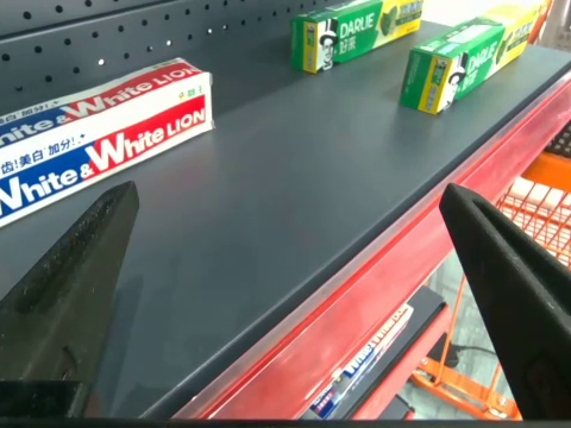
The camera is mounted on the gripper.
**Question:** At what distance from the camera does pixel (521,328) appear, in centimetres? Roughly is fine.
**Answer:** Approximately 9 cm.

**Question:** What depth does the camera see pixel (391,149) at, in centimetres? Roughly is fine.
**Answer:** About 27 cm.

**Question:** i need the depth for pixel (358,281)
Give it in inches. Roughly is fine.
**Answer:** Close to 8 in.

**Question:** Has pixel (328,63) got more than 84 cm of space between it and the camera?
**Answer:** No

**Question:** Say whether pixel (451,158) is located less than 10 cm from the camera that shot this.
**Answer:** No

